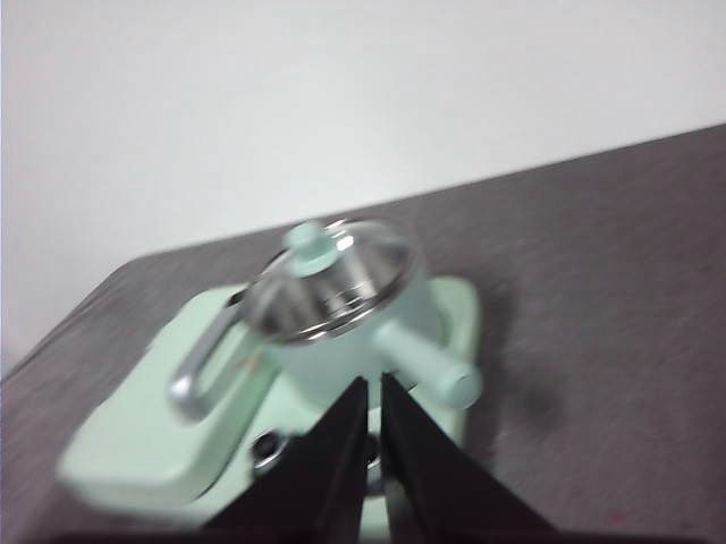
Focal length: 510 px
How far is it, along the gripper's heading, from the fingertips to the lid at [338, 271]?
11.2 inches
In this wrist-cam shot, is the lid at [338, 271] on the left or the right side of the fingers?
left
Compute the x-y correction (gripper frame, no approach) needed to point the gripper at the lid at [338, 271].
1.1 inches left / 3.1 inches down
